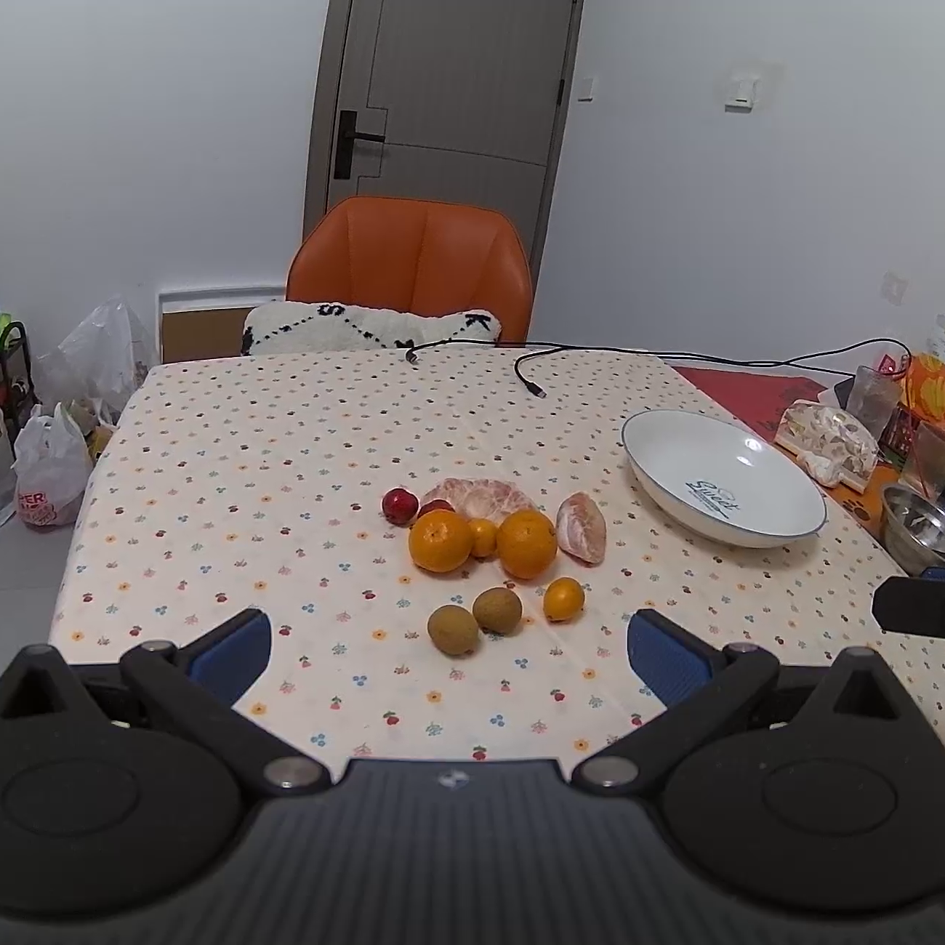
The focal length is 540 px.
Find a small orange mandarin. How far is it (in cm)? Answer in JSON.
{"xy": [563, 598], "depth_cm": 30.9}
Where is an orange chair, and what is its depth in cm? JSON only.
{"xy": [411, 272], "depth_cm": 102.5}
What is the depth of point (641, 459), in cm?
46.3
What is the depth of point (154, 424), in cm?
44.0
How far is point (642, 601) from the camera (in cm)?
33.7
